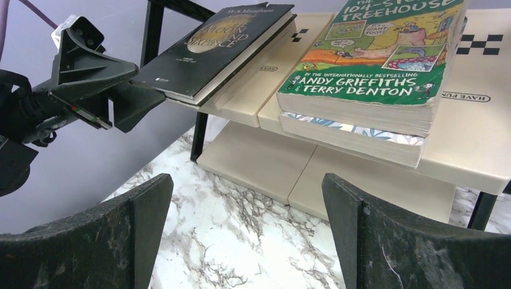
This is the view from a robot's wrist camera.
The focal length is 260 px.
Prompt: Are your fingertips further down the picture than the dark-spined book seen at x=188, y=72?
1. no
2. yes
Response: 2.

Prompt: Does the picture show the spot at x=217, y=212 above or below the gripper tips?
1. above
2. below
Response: 2.

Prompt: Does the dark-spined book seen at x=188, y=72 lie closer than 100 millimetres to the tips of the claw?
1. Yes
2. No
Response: 2.

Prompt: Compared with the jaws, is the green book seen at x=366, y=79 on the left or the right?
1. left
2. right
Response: 2.

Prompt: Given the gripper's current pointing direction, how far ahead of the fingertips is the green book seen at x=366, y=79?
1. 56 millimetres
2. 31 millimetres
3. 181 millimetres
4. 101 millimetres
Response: 4.

